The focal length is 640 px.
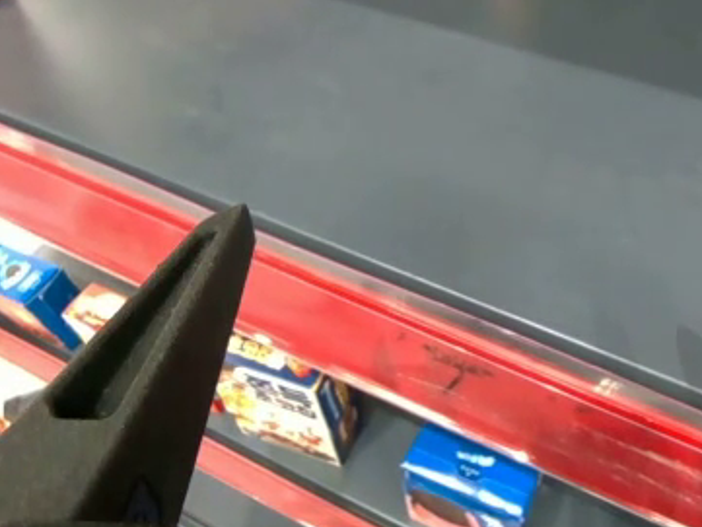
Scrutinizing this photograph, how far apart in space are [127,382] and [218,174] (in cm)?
15.3

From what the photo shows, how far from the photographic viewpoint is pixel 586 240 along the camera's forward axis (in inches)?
7.62

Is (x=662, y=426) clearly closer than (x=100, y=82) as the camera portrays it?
Yes

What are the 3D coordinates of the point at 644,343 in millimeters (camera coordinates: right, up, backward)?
(83, -23, -171)

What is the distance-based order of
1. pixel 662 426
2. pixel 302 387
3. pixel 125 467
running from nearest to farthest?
pixel 125 467
pixel 662 426
pixel 302 387

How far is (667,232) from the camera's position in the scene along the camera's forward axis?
189 millimetres

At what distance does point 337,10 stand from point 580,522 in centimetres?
41.0

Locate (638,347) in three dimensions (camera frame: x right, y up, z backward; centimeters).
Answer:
(8.1, -2.4, -17.1)

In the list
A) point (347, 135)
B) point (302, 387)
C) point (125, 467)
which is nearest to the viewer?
point (125, 467)

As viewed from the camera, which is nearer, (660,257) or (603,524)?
(660,257)

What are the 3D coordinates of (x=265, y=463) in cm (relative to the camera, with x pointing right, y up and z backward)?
(-6.9, -16.8, -55.6)

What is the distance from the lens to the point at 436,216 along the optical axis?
0.208 m

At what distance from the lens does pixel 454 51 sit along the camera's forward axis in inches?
10.10

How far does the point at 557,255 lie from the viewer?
7.56 inches

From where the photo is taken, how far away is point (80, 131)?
25.7cm

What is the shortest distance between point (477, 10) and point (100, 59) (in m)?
0.161

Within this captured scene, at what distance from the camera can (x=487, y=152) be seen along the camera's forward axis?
22.1 cm

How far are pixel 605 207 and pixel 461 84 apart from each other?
80mm

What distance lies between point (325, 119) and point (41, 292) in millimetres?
479

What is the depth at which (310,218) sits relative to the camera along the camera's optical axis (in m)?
0.215

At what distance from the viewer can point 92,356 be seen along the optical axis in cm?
9.0

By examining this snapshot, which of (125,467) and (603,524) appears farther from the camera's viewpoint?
(603,524)

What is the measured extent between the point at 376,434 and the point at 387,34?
364 millimetres
